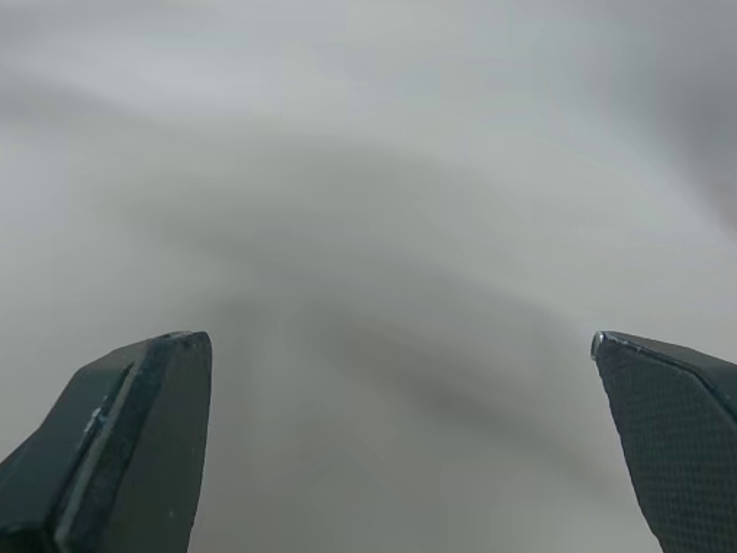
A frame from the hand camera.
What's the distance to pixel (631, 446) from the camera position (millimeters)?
Maybe 87 millimeters.

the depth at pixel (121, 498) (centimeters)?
It's roughly 5.8 centimeters from the lens.

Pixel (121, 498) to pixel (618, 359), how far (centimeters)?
I'd say 7.7 centimeters.

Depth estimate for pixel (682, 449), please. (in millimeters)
75 millimeters or so.

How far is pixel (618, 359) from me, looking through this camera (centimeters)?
Close to 9.4 centimeters.

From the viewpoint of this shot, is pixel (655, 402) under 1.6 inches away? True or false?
false

